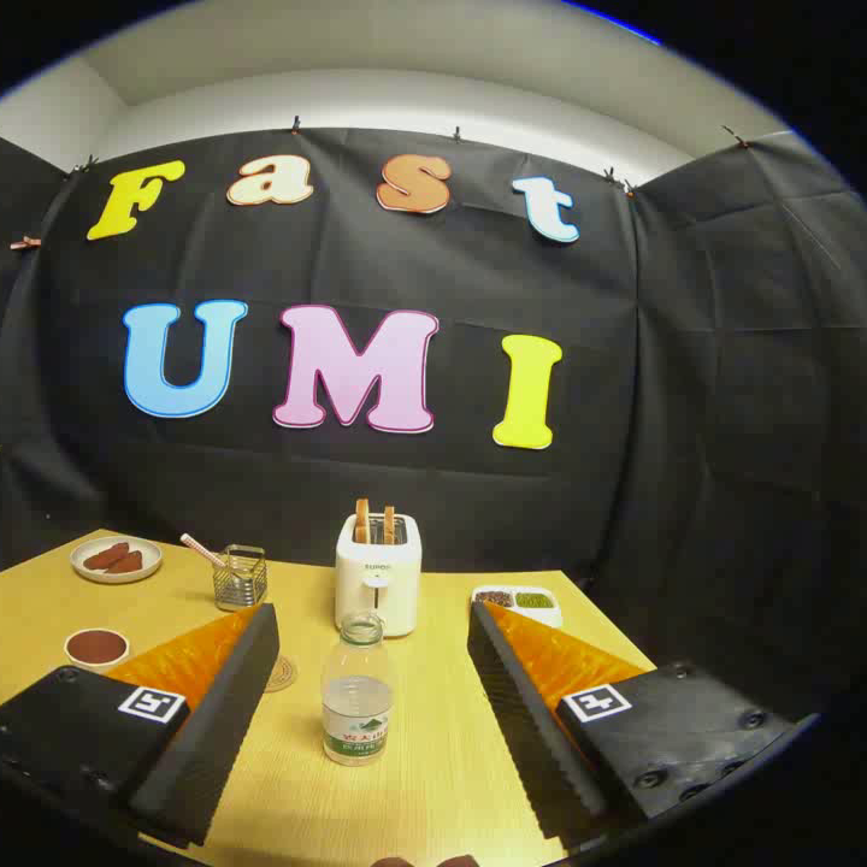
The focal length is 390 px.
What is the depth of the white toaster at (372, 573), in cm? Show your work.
Real size ≈ 11.5 cm
Endpoints: (336, 573), (419, 575)
Size in pixels = √((419 - 336)² + (575 - 573)²) = 83 px
Distance from the camera = focal length × real size / size in pixels = 390 × 11.5 / 83 = 54.0 cm
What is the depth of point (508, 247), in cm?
84.7
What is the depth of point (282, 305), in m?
0.832
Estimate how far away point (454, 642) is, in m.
0.521
